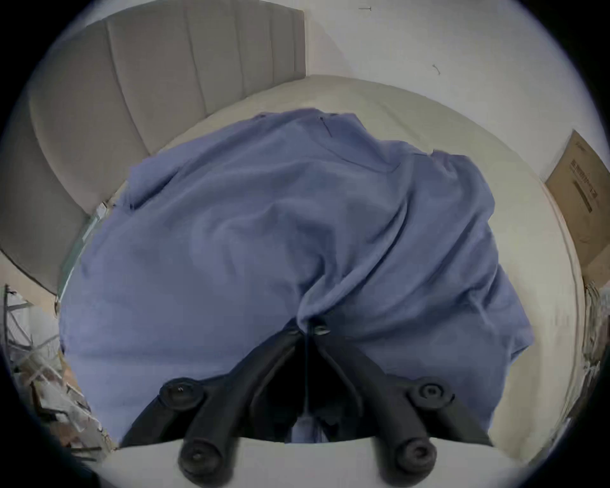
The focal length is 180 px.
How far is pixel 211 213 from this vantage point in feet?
0.478

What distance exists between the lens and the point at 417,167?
15.3 cm

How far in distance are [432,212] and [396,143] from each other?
0.103 metres

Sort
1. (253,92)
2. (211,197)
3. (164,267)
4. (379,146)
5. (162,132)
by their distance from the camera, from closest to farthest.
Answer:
(164,267), (211,197), (379,146), (162,132), (253,92)

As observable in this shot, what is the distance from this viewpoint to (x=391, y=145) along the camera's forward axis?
0.573 feet

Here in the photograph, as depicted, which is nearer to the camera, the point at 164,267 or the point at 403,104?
the point at 164,267

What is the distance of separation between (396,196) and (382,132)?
0.522 feet

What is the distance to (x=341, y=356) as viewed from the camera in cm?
6.9

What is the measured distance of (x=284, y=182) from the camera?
0.515ft

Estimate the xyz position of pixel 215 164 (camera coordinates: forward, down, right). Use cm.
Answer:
(17.7, -9.2, -10.2)

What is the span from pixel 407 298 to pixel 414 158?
0.146 meters

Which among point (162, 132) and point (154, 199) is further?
point (162, 132)

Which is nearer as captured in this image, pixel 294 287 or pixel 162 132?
pixel 294 287

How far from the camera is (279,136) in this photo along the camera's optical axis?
194 mm

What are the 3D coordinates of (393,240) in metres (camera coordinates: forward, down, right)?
(0.124, -0.003, 0.065)

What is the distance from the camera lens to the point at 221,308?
0.364 ft

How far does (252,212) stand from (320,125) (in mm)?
155

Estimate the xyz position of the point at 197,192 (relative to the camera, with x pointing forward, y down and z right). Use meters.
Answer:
(0.150, -0.051, -0.104)

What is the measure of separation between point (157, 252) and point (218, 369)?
0.115 meters

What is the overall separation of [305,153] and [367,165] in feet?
0.224

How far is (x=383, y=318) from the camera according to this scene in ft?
0.361

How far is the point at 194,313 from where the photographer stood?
0.109 meters

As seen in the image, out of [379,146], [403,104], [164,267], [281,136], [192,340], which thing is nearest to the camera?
[192,340]
